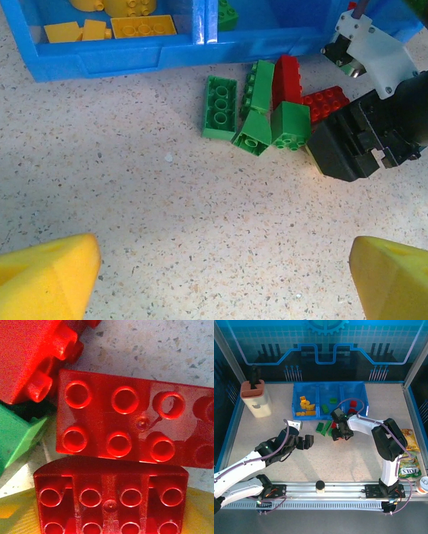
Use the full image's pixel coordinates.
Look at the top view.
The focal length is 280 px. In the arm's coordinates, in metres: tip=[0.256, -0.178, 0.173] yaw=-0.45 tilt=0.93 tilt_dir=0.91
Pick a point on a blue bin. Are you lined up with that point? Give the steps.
Blue bin: pixel (170, 56)
Spot straight below the gripper: (173, 265)
Offset right in the picture: about -0.023 m
Offset up in the picture: about 0.183 m
Picture right, in the arm's axes = (cos(yaw), sin(yaw)) = (cos(-0.45), sin(-0.45)) = (0.900, -0.435)
Picture up, in the arm's axes = (-sin(yaw), cos(yaw)) = (0.435, 0.900)
Move = offset right * picture right + offset up * picture up = -0.023 * (0.900, -0.435) + 0.183 * (0.435, 0.900) = (0.059, 0.175) m
Goal = tip + move = (0.256, -0.178) + (0.059, 0.175) = (0.315, -0.003) m
Distance to move = sqrt(0.059^2 + 0.175^2) = 0.185 m
Lined up (within 0.02 m)? 0.185 >= 0.02, so no
